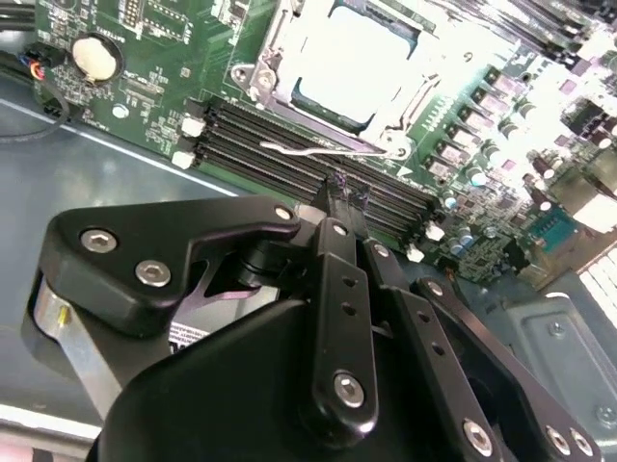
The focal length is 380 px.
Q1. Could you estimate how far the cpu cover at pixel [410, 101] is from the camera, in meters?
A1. 0.189 meters

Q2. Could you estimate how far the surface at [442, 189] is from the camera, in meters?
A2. 0.225 meters

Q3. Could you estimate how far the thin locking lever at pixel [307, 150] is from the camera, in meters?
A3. 0.210 meters

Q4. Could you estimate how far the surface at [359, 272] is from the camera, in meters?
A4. 0.099 meters

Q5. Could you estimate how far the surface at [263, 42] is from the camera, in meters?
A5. 0.177 meters

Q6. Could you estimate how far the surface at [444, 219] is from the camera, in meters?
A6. 0.216 meters

